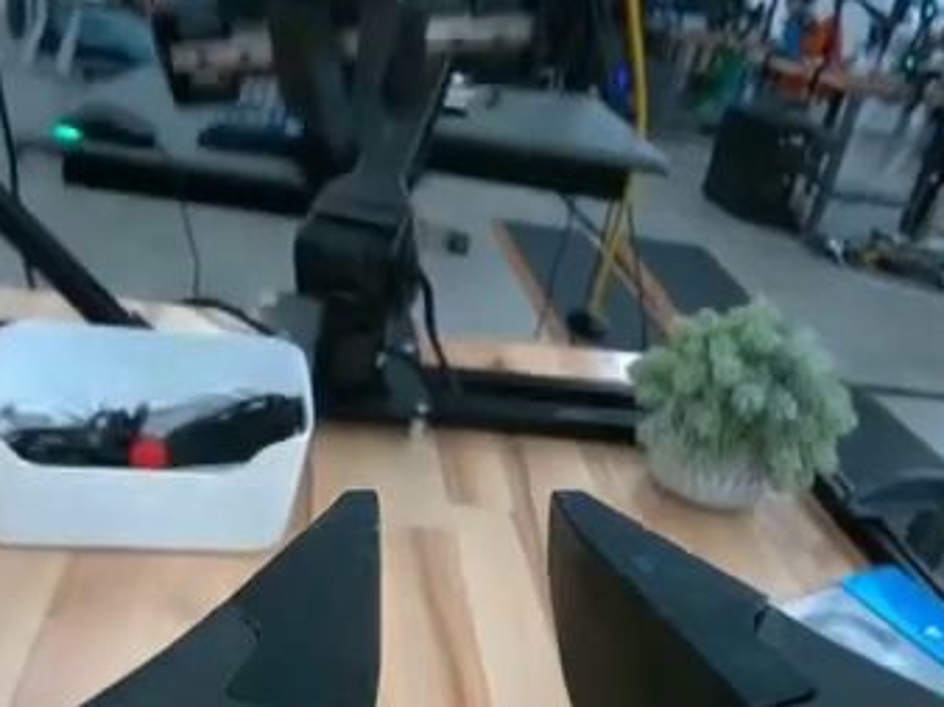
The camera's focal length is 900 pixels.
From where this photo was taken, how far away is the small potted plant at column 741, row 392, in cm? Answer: ~58.1 cm.
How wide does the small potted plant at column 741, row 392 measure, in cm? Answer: ~13.3 cm.
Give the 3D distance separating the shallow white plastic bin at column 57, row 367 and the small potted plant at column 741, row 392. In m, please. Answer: ~0.443 m.
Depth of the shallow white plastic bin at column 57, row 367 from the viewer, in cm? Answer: ~58.2 cm.
